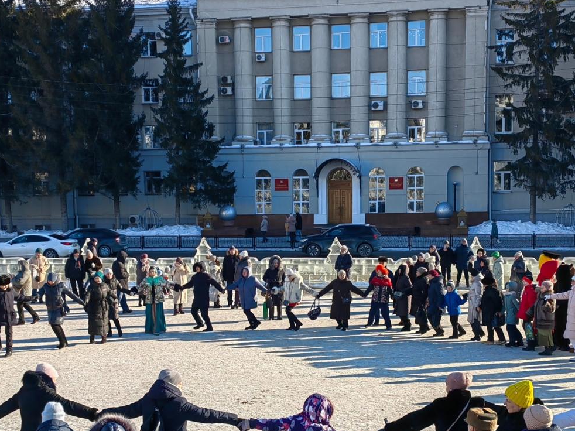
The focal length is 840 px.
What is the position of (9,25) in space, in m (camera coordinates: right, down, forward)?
(-16.66, -11.33, 51.67)

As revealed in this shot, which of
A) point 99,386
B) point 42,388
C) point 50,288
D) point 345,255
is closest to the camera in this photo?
point 42,388

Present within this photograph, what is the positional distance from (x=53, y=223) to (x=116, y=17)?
45.3 ft

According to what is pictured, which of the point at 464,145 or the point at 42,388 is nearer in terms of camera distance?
the point at 42,388

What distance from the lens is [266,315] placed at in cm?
2078

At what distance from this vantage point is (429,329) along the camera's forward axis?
1922cm

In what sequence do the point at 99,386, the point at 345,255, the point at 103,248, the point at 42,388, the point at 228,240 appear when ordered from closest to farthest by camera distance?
the point at 42,388 < the point at 99,386 < the point at 345,255 < the point at 103,248 < the point at 228,240

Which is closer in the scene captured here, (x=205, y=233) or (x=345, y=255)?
(x=345, y=255)

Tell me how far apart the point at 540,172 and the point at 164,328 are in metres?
34.3

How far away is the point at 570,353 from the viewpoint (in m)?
15.9

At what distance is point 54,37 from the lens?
50.0 meters

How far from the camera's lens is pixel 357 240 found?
36.7 meters

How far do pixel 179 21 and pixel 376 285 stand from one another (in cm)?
3442

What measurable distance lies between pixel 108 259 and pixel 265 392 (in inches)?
552

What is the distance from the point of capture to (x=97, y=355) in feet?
53.8

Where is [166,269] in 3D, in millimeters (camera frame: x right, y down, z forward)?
(-3466, 1535, 24020)

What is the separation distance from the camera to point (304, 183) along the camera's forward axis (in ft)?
170

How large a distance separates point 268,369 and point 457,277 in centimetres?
899

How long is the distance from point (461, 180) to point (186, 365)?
3764 centimetres

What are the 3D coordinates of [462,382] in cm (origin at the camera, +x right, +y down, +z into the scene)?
(147, 140, 703)

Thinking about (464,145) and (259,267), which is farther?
(464,145)

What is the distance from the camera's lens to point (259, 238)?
46297mm

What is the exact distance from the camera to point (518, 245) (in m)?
40.6
